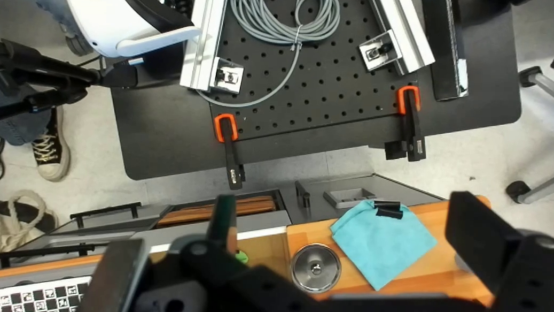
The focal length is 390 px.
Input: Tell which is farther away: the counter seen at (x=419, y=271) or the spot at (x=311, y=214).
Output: the spot at (x=311, y=214)
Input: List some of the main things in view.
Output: clamps, coiled cable, cloth, shoe, round metal object, checkered board
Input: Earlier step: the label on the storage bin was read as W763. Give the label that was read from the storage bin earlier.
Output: The label read from the storage bin was W763.
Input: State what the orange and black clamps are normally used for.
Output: holding things firmly in place
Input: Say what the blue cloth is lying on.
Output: The blue cloth is lying on an orange-brown wooden surface.
